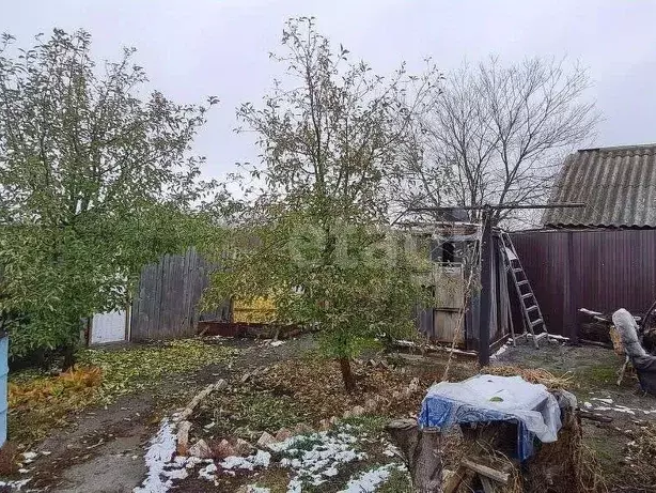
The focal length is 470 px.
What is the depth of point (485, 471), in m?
2.18
